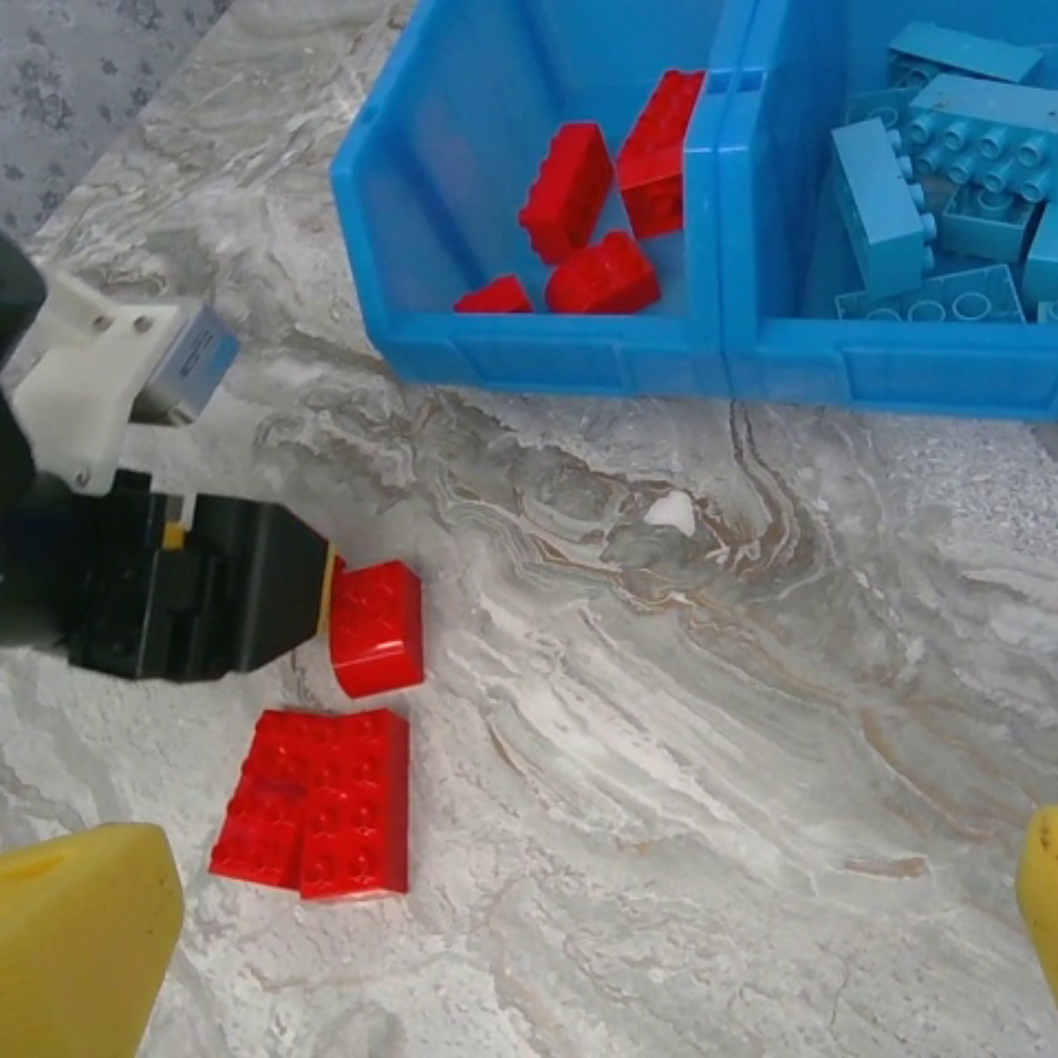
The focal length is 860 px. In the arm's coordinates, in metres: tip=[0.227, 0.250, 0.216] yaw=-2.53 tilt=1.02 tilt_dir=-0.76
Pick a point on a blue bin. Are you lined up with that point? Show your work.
Blue bin: pixel (940, 362)
Spot straight below the gripper: (799, 978)
Gap right in the picture ≈ 0.076 m
Gap up in the picture ≈ 0.178 m
Picture right, in the arm's axes = (cos(yaw), sin(yaw)) = (cos(-2.53), sin(-2.53)) = (-0.819, -0.574)
Picture up, in the arm's axes = (-sin(yaw), cos(yaw)) = (0.574, -0.819)
Move = gap right × picture right + gap up × picture up = 0.076 × (-0.819, -0.574) + 0.178 × (0.574, -0.819) = (0.040, -0.189) m
Goal = tip + move = (0.227, 0.250) + (0.040, -0.189) = (0.267, 0.061) m
Distance to move = √(0.040² + (-0.189)²) = 0.193 m
Lined up (within 0.02 m)? 0.193 ≥ 0.02, so no
